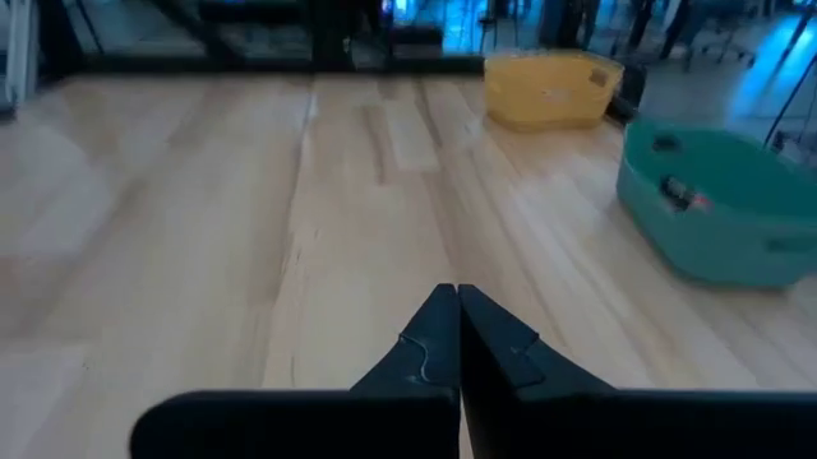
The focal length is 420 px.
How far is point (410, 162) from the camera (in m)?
0.41
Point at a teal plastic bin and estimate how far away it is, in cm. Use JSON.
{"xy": [733, 196], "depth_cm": 34.0}
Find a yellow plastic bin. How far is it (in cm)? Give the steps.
Location: (557, 102)
Edge pixels: (485, 96), (617, 86)
Size in the image = sqrt((617 - 485)**2 + (96 - 86)**2) = 132 px
True size ~ 15.9 cm
Depth = focal length * true size / size in the image = 420 * 15.9 / 132 = 50.6 cm
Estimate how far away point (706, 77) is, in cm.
395.9
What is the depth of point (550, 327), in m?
0.24
